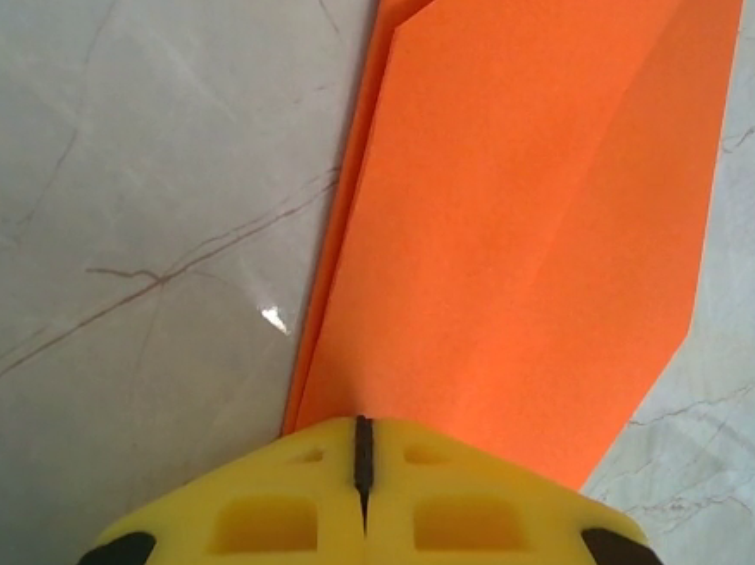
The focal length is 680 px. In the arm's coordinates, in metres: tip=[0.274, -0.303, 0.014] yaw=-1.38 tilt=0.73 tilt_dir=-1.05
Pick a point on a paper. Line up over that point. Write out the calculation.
Paper: at (557, 183)
Going straight down, the gripper lands at: (350, 449)
Gap right in the image ≈ 0.041 m
Gap up in the image ≈ 0.032 m
Image right, in the arm's axes = (cos(yaw), sin(yaw)) = (cos(-1.38), sin(-1.38)) = (0.190, -0.982)
Image up, in the arm's axes = (-sin(yaw), cos(yaw)) = (0.982, 0.190)
Move = gap right × image right + gap up × image up = 0.041 × (0.190, -0.982) + 0.032 × (0.982, 0.190) = (0.039, -0.034) m
Target = tip + move = (0.274, -0.303) + (0.039, -0.034) = (0.313, -0.337) m
Length of the move = √(0.039² + (-0.034)²) = 0.052 m
Lined up to begin with (within 0.02 m)? 0.052 ≥ 0.02, so no
